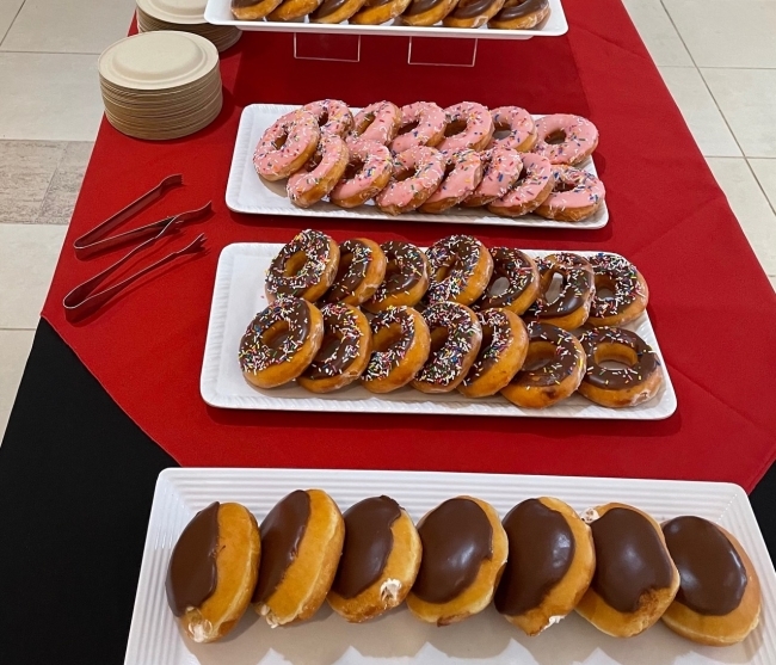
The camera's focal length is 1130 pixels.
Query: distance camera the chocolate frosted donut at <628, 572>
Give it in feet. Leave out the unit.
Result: 3.1
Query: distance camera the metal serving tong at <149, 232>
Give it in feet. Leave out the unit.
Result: 4.2
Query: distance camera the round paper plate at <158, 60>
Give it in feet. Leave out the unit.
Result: 4.4
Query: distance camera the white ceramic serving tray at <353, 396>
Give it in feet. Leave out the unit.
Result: 3.7
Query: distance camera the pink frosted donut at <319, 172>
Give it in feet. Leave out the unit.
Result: 4.2
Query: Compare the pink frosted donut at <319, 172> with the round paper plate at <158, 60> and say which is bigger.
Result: round paper plate
